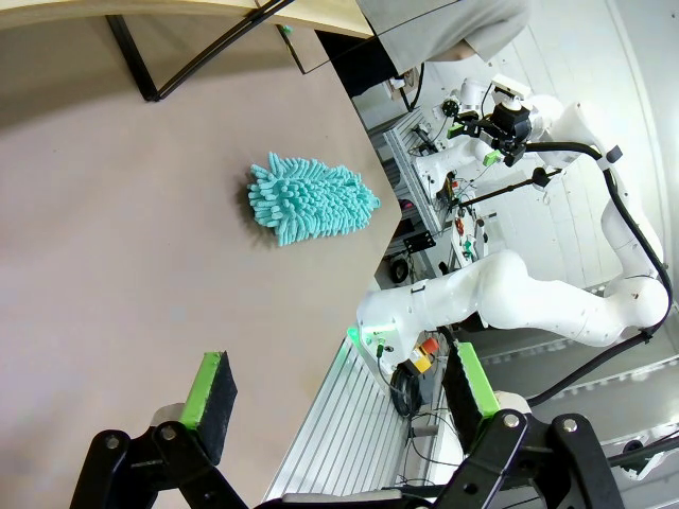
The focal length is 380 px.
What is the distance between the camera and the spot at (106, 202)? Answer in a sentence.
The spot at (106, 202) is at a depth of 11.4 inches.
What is the distance between the camera and the spot at (255, 468)? Answer in a sentence.
The spot at (255, 468) is at a depth of 13.7 inches.
What is the distance between the camera and the spot at (180, 365)? Answer in a sentence.
The spot at (180, 365) is at a depth of 12.4 inches.
What is the distance between the camera and the spot at (44, 98)? Answer in a sentence.
The spot at (44, 98) is at a depth of 9.6 inches.
What is the distance between the camera and the spot at (575, 91)? Answer in a sentence.
The spot at (575, 91) is at a depth of 86.3 inches.
